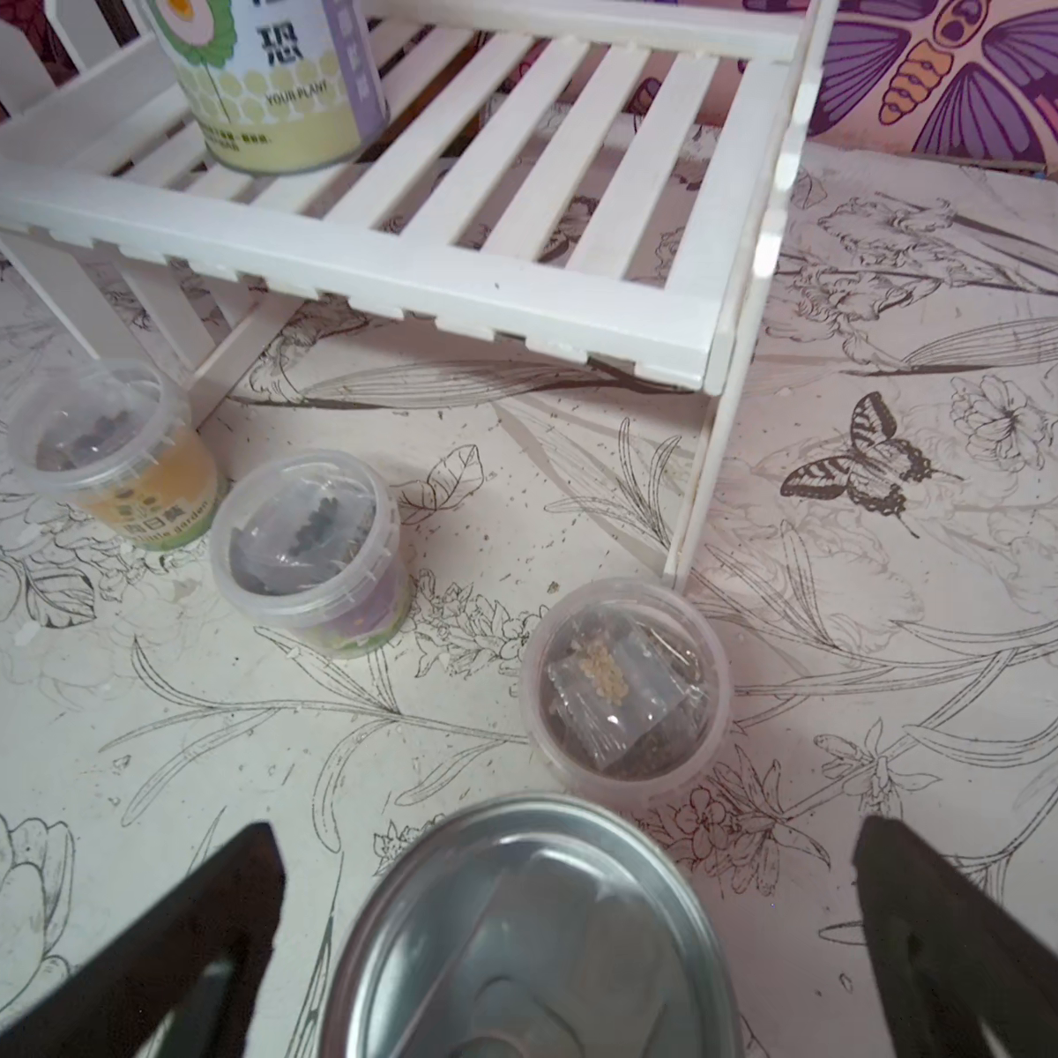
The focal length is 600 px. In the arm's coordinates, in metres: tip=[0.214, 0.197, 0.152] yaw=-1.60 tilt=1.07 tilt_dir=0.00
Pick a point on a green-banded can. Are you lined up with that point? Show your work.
Green-banded can: at (528, 934)
Spot straight below the gripper: (580, 880)
Error right in the image ≈ -0.010 m
Error up in the image ≈ -0.008 m
Image right, in the arm's axes = (cos(yaw), sin(yaw)) = (cos(-1.60), sin(-1.60)) = (-0.029, -1.000)
Image up, in the arm's axes = (-sin(yaw), cos(yaw)) = (1.000, -0.029)
Move = error right × image right + error up × image up = -0.010 × (-0.029, -1.000) + (-0.008) × (1.000, -0.029) = (-0.008, 0.010) m
Goal = tip + move = (0.214, 0.197) + (-0.008, 0.010) = (0.206, 0.207) m
Distance to move = √((-0.008)² + 0.010²) = 0.013 m
Lined up (within 0.02 m)? 0.013 < 0.02, so yes
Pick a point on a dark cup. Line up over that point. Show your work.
Dark cup: at (309, 550)
Spot straight below the gripper: (580, 880)
Error right in the image ≈ -0.106 m
Error up in the image ≈ 0.108 m
Image right, in the arm's axes = (cos(yaw), sin(yaw)) = (cos(-1.60), sin(-1.60)) = (-0.029, -1.000)
Image up, in the arm's axes = (-sin(yaw), cos(yaw)) = (1.000, -0.029)
Move = error right × image right + error up × image up = -0.106 × (-0.029, -1.000) + 0.108 × (1.000, -0.029) = (0.111, 0.103) m
Goal = tip + move = (0.214, 0.197) + (0.111, 0.103) = (0.325, 0.300) m
Distance to move = √(0.111² + 0.103²) = 0.151 m
Lined up before the move (within 0.02 m)? 0.151 ≥ 0.02, so no
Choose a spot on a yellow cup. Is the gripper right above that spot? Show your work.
Yellow cup: at (116, 458)
Spot straight below the gripper: (580, 880)
Error right in the image ≈ -0.194 m
Error up in the image ≈ 0.145 m
Image right, in the arm's axes = (cos(yaw), sin(yaw)) = (cos(-1.60), sin(-1.60)) = (-0.029, -1.000)
Image up, in the arm's axes = (-sin(yaw), cos(yaw)) = (1.000, -0.029)
Move = error right × image right + error up × image up = -0.194 × (-0.029, -1.000) + 0.145 × (1.000, -0.029) = (0.151, 0.190) m
Goal = tip + move = (0.214, 0.197) + (0.151, 0.190) = (0.365, 0.387) m
Distance to move = √(0.151² + 0.190²) = 0.243 m
Lined up (within 0.02 m)? 0.243 ≥ 0.02, so no
